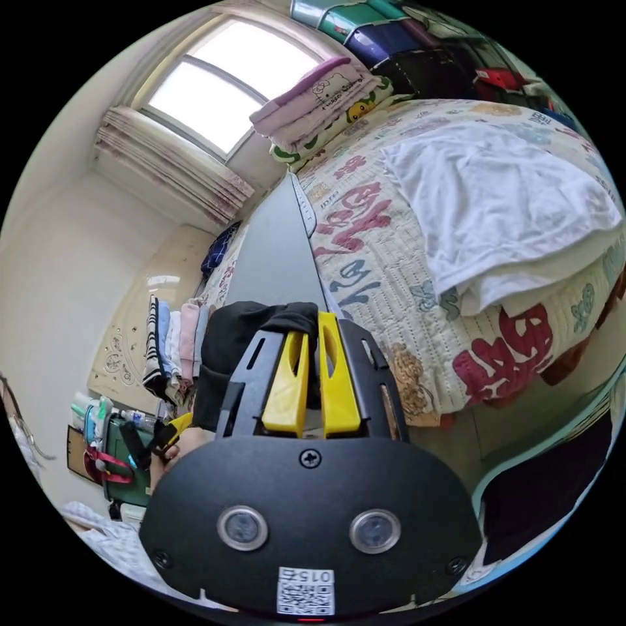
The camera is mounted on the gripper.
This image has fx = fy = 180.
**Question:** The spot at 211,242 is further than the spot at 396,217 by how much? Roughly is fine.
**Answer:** 177 cm

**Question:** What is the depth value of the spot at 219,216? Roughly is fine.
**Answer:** 189 cm

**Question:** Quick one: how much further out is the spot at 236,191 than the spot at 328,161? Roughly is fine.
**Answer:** 86 cm

